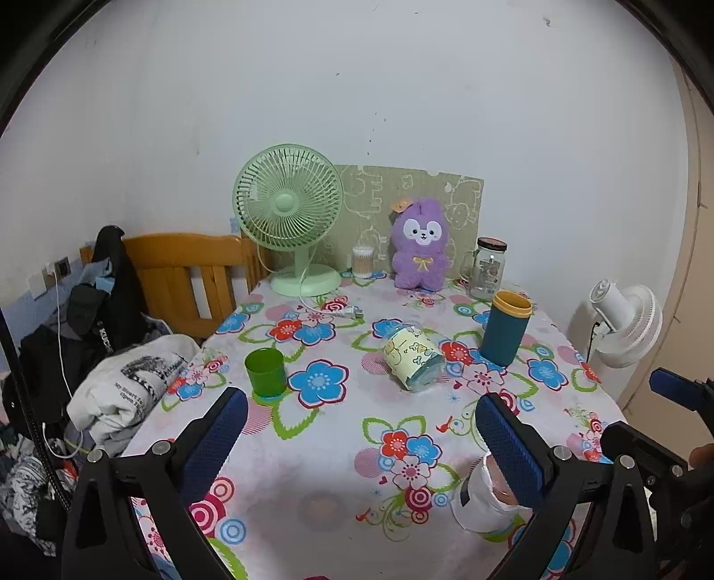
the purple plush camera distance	60.8 centimetres
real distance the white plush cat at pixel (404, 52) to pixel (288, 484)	no white plush cat in view
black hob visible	N
